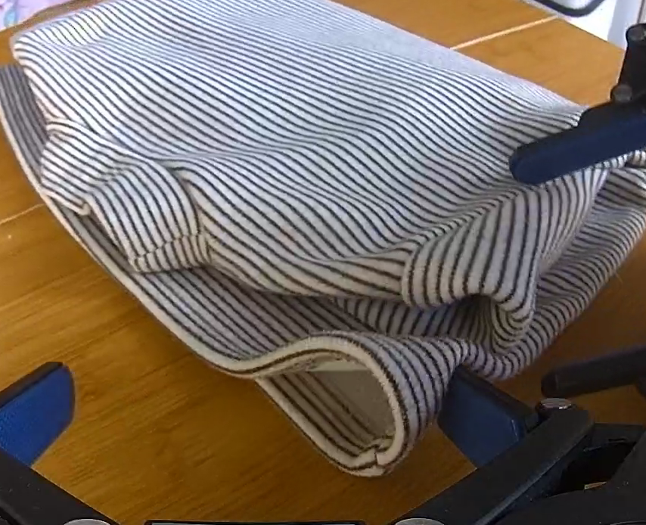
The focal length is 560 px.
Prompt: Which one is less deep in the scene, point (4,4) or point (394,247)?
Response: point (394,247)

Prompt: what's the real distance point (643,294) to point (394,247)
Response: 12.2 cm

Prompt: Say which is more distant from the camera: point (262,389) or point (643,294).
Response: point (643,294)

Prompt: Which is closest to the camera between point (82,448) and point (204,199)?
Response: point (82,448)

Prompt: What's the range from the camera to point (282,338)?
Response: 17.4 cm

